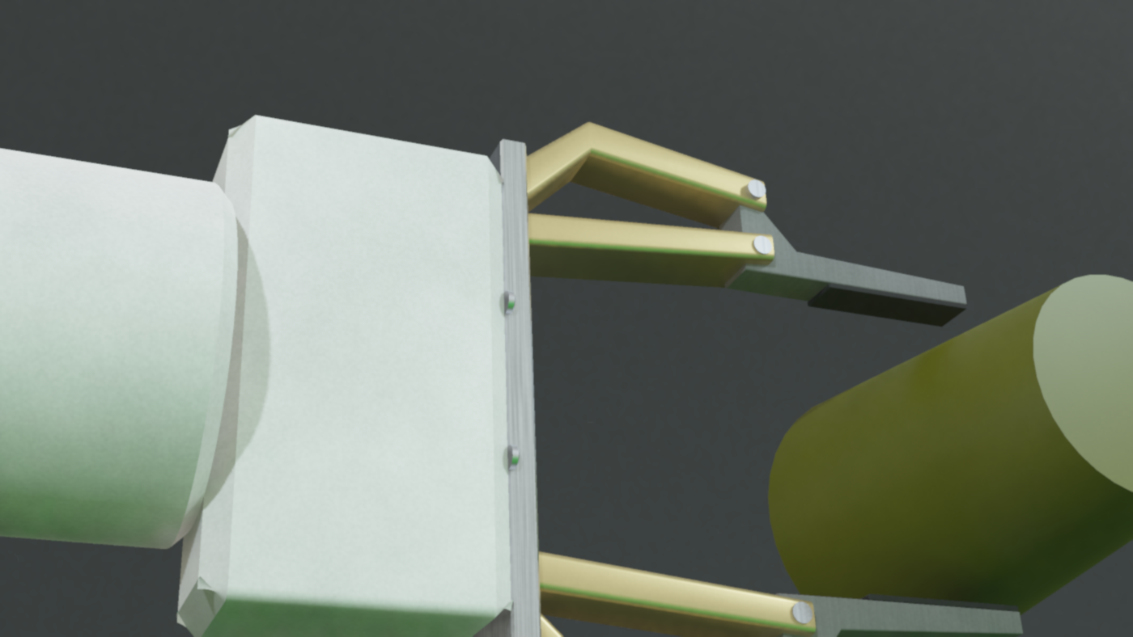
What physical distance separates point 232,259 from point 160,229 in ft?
0.04

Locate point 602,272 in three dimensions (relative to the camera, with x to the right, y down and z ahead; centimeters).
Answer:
(0.8, -1.0, 34.9)

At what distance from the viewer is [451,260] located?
313mm

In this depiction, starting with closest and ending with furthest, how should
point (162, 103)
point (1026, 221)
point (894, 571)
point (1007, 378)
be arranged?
point (1007, 378)
point (894, 571)
point (162, 103)
point (1026, 221)

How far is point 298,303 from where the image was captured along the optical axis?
11.65 inches

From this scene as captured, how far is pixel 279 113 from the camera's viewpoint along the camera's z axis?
1132 millimetres

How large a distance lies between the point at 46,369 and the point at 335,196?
7.4 centimetres

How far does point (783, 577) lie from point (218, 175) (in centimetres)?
62.9

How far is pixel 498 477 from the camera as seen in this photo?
297mm

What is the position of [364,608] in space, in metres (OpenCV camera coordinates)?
(-0.036, 0.052, 0.276)

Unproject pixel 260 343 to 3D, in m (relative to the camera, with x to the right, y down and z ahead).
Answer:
(-0.057, 0.005, 0.290)

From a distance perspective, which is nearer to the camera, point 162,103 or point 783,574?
point 783,574

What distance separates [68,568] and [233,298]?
48.1cm

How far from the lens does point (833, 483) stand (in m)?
0.37

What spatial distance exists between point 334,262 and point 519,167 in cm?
5.2

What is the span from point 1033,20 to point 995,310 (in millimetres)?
931

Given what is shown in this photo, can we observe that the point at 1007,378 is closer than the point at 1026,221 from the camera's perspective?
Yes

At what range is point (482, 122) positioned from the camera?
48.75 inches

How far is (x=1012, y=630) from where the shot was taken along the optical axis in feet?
1.11

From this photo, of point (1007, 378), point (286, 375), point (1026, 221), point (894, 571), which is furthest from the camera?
point (1026, 221)

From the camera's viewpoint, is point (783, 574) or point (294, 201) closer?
point (294, 201)

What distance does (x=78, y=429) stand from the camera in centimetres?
26.1

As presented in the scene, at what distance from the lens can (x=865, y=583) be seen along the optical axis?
36.7cm
